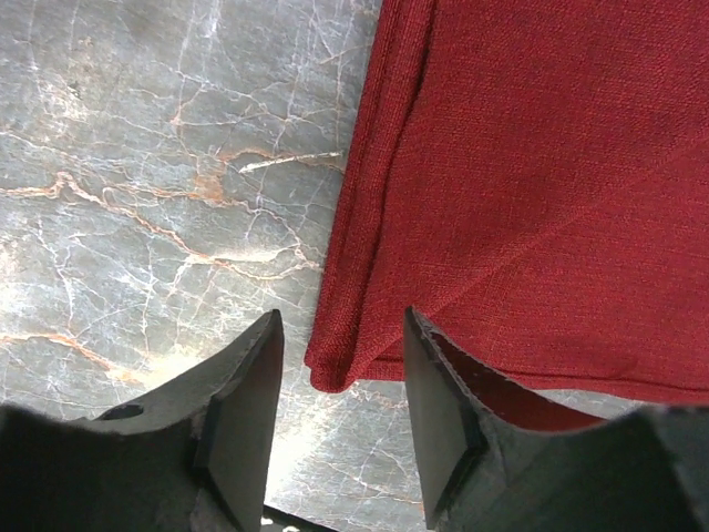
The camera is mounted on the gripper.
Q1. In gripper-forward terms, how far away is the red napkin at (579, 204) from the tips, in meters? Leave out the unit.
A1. 0.045

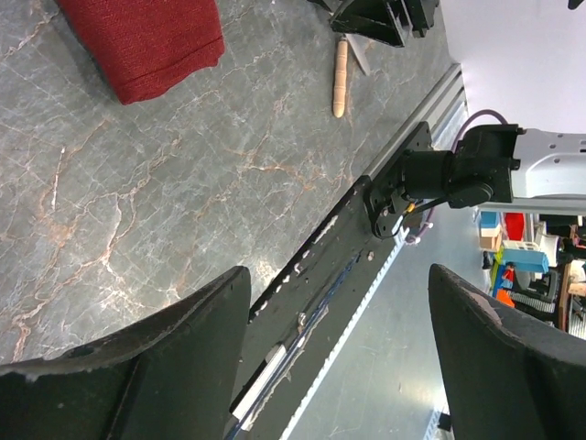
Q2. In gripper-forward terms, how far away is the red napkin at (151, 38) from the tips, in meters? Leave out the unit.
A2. 0.132

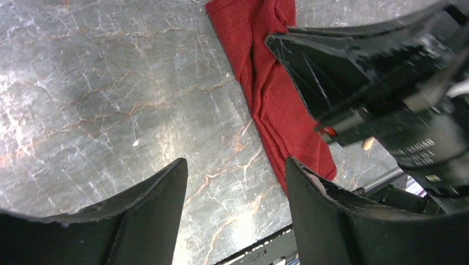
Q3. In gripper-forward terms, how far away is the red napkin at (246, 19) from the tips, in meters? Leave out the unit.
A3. 0.133

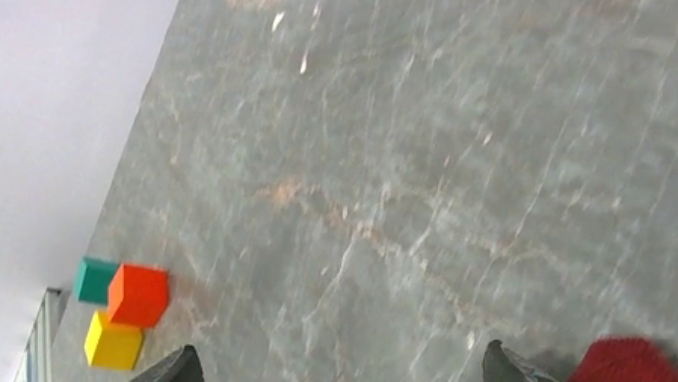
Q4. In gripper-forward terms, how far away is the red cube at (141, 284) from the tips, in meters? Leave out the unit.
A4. 0.148

